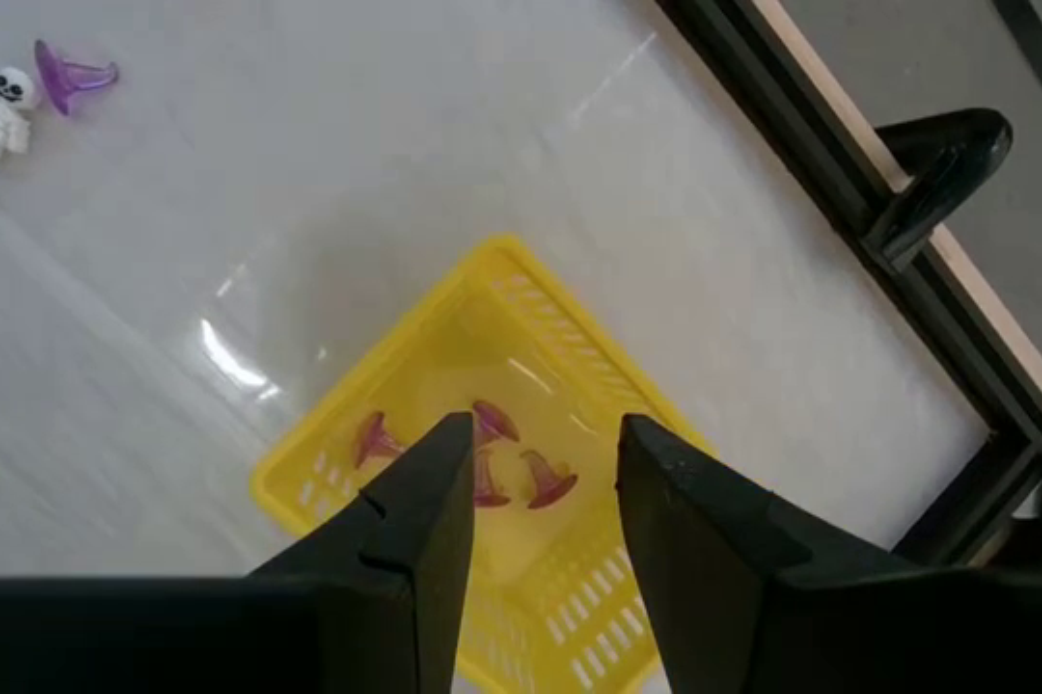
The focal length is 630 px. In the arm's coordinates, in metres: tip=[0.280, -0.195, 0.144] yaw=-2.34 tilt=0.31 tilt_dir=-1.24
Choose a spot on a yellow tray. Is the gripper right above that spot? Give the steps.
Yellow tray: at (437, 357)
Where the gripper would land: (472, 360)
Error right in the picture ≈ -0.014 m
Error up in the picture ≈ 0.002 m
Picture right, in the arm's axes = (cos(yaw), sin(yaw)) = (cos(-2.34), sin(-2.34)) = (-0.696, -0.718)
Picture up, in the arm's axes = (-sin(yaw), cos(yaw)) = (0.718, -0.696)
Move = error right * picture right + error up * picture up = -0.014 * (-0.696, -0.718) + 0.002 * (0.718, -0.696) = (0.011, 0.009) m
Goal = tip + move = (0.280, -0.195) + (0.011, 0.009) = (0.291, -0.186) m
Length of the move = sqrt(0.011^2 + 0.009^2) = 0.014 m
Lined up (within 0.02 m)? 0.014 < 0.02, so yes
